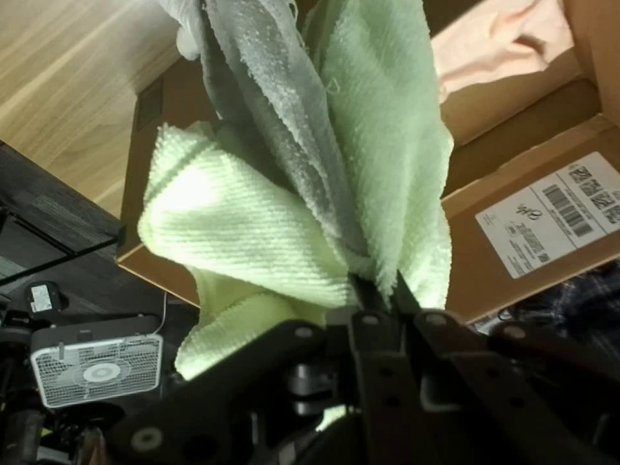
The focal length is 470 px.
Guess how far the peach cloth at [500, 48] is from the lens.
It's about 57.0 cm away.
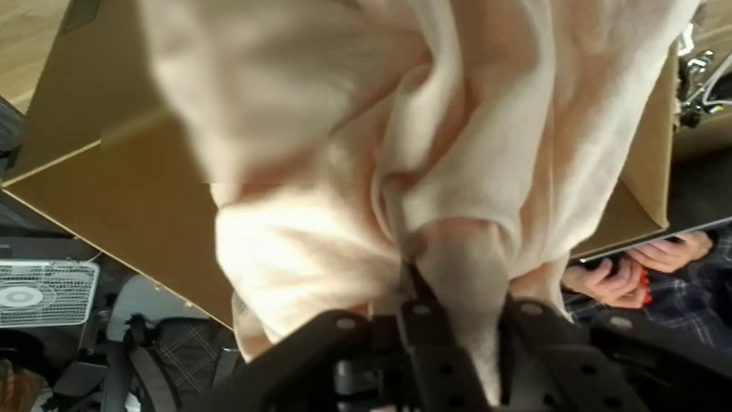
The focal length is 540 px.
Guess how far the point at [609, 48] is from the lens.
It's about 16.0 cm away.
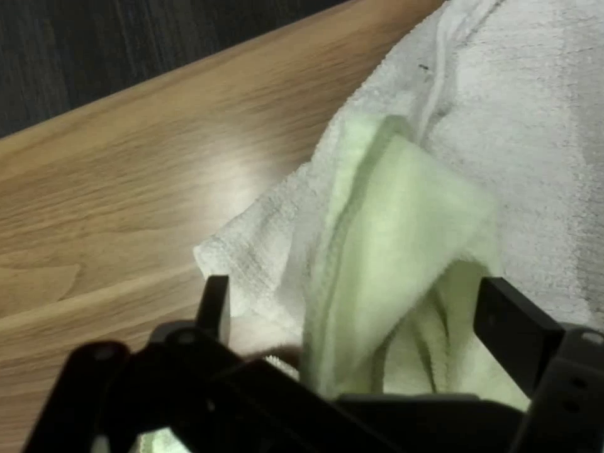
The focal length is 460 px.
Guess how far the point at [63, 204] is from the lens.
It's about 26.5 cm away.
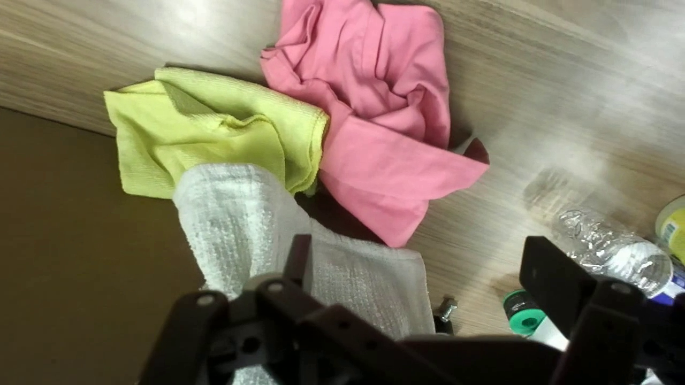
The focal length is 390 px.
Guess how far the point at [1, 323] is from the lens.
It's about 22.9 cm away.
